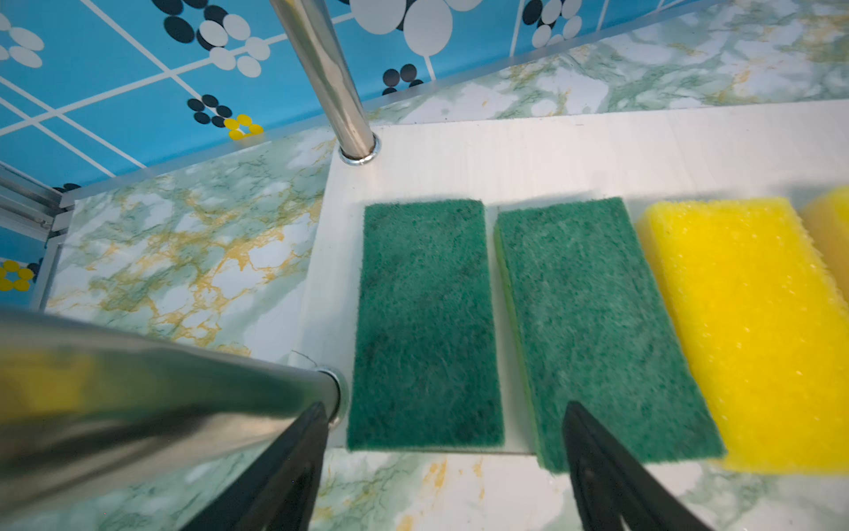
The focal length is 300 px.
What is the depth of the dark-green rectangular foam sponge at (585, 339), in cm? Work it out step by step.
True size ≈ 7.0 cm
Edge pixels: (519, 353), (671, 322)
Apparent size = √((671 - 519)² + (353 - 322)²) = 155 px
Distance from the camera = focal length · true size / apparent size = 300 · 7.0 / 155 = 13.5 cm
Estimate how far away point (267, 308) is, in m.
0.25
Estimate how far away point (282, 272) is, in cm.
25.9
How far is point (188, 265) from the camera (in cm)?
26.9
